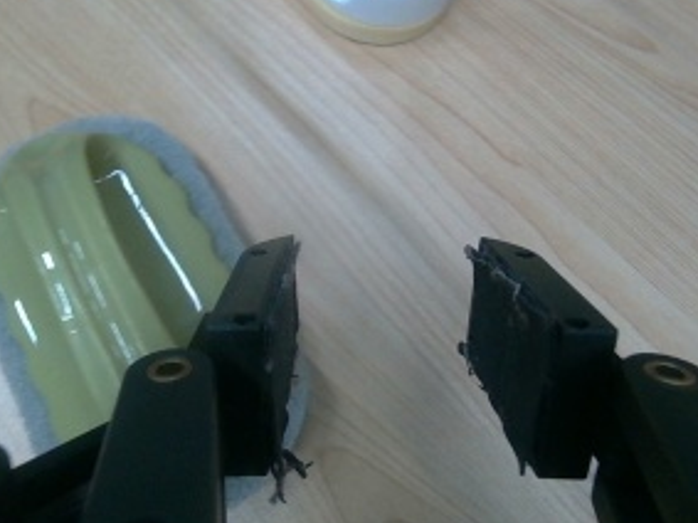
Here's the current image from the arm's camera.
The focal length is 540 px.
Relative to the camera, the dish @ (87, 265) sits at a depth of 6 inches.
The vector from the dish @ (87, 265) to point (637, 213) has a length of 8 inches.
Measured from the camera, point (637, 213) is 8 inches away.
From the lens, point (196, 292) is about 6 inches away.
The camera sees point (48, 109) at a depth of 8 inches.
